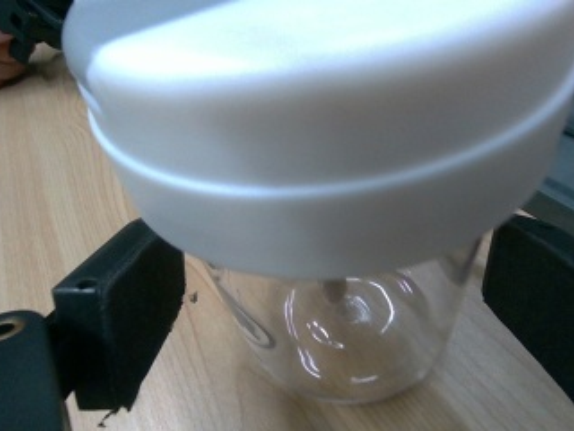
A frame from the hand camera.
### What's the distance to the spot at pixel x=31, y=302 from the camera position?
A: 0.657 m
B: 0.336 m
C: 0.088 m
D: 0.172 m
D

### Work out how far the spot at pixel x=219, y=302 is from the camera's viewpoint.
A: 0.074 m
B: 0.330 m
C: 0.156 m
C

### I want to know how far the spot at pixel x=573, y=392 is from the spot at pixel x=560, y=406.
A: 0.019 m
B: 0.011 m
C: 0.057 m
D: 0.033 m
C

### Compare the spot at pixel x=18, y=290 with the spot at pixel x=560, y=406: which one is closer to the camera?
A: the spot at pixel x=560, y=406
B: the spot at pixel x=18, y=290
A

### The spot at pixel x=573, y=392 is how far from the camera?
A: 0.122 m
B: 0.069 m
B

